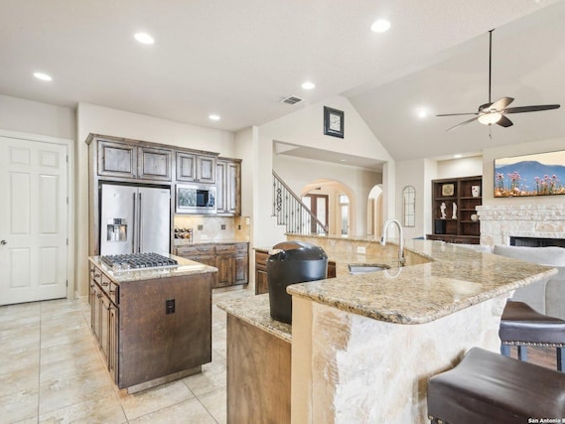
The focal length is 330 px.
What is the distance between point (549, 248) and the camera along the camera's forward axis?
3.65 m

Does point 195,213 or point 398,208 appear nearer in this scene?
point 195,213

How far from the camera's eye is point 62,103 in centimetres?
495

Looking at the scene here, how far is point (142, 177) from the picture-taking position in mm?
4971

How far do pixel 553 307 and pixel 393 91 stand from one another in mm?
4689

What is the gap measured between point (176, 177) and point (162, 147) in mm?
495

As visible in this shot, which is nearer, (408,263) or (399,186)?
(408,263)

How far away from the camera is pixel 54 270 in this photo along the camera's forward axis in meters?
5.06

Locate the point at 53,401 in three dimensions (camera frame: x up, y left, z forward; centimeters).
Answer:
(-133, 161, 237)

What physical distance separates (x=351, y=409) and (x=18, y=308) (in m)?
5.29

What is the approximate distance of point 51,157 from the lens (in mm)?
5037

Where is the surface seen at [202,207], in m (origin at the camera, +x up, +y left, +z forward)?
(0.08, 1.35, 5.61)

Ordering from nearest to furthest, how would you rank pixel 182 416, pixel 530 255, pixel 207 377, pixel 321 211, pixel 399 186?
pixel 182 416
pixel 207 377
pixel 530 255
pixel 399 186
pixel 321 211

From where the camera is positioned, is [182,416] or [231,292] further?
[231,292]

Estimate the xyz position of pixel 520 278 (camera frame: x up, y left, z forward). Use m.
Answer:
(-0.26, -0.92, 1.22)

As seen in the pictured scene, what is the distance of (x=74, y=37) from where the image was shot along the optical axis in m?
3.05

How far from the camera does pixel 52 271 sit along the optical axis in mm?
5044

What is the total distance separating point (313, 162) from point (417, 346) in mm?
7613

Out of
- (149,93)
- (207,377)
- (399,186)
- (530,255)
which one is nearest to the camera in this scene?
(207,377)

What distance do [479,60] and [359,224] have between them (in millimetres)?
5356

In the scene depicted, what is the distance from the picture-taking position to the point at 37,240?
194 inches

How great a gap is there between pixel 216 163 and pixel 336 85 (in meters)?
2.62

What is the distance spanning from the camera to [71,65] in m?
3.64
